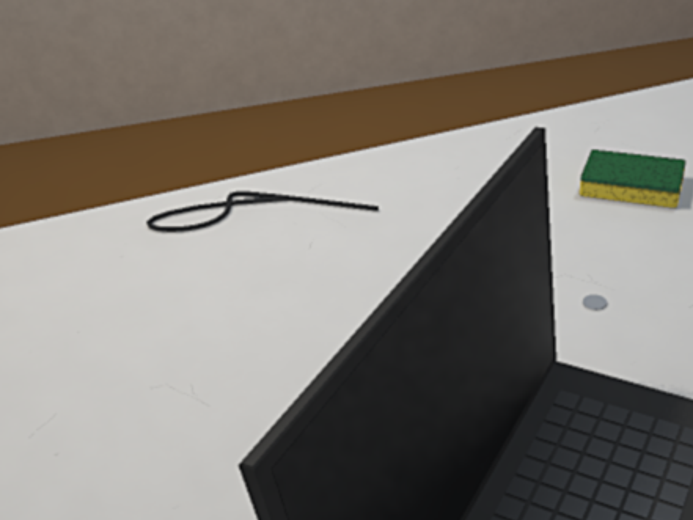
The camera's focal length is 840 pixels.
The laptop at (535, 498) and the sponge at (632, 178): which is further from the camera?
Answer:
The sponge
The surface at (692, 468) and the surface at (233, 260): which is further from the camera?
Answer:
The surface at (233, 260)
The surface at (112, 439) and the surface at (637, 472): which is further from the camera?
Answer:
The surface at (112, 439)
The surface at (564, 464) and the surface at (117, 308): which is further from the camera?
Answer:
The surface at (117, 308)
